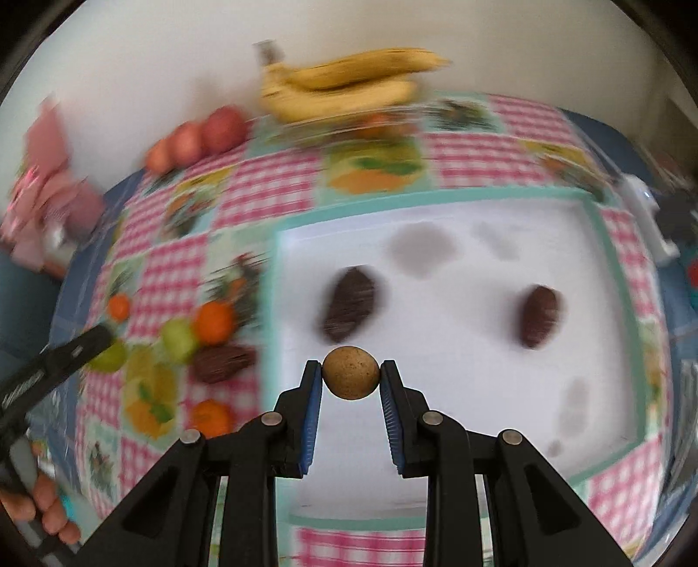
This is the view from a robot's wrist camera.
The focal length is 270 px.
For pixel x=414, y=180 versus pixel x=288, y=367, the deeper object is pixel x=414, y=180.
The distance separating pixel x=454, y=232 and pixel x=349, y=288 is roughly 10.2 centimeters.
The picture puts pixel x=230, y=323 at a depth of 20.0 centimeters.
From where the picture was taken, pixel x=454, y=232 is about 19.8 centimeters away.
